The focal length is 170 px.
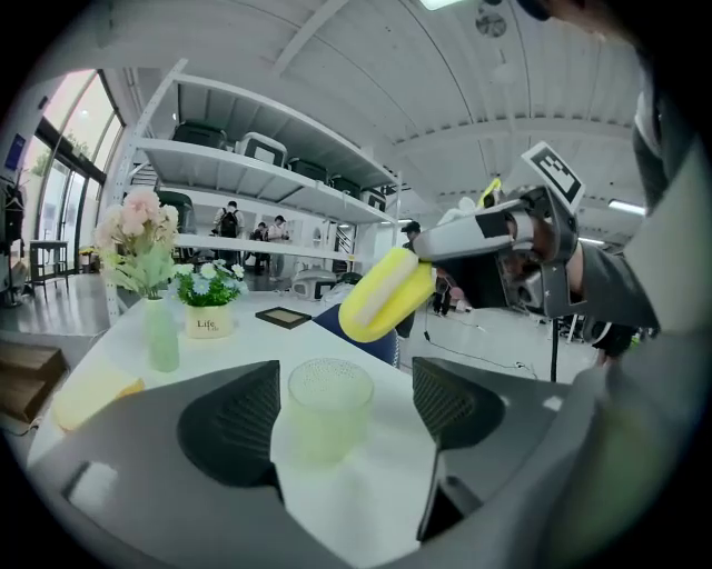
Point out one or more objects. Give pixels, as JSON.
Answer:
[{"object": "cup", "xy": [328, 406]}]

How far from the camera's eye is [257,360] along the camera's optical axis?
11.35 inches

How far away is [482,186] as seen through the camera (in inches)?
107.67

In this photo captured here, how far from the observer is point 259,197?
1.18 meters

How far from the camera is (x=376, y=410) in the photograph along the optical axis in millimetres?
212

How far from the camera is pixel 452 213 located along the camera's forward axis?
168 millimetres

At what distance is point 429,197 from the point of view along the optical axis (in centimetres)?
336.1

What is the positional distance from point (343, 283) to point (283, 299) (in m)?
0.56

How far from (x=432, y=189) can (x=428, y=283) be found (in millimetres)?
4208

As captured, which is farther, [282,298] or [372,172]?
[372,172]

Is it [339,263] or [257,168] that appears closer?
[257,168]

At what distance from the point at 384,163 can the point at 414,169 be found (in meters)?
0.93

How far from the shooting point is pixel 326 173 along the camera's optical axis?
108.9 cm

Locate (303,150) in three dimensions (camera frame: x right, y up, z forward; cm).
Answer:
(-40.4, 105.6, 111.2)

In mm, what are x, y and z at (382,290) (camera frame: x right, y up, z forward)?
(22, -7, 125)

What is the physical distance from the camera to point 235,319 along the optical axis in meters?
0.46

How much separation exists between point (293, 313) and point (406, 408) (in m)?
0.47

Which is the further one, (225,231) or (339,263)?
(339,263)
